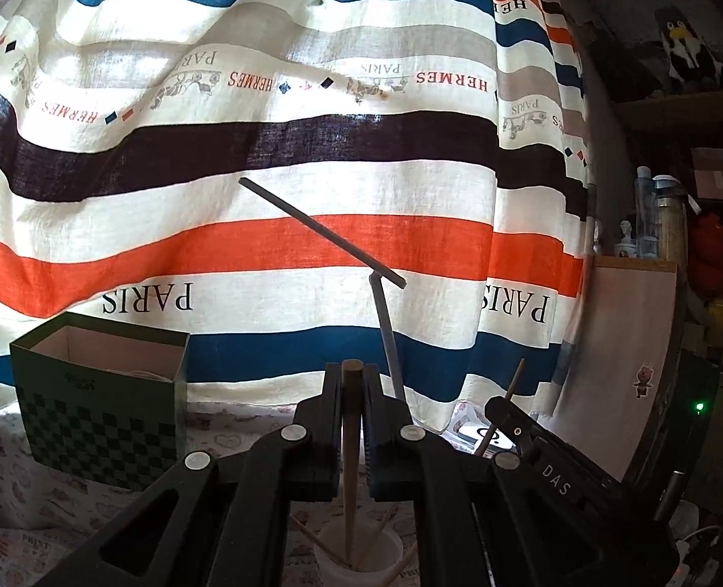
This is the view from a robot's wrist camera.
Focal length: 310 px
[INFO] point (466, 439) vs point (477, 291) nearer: point (477, 291)
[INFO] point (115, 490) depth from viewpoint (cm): 19.2
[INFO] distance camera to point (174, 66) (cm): 21.8
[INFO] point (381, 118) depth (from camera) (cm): 33.1
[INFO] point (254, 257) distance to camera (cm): 35.5
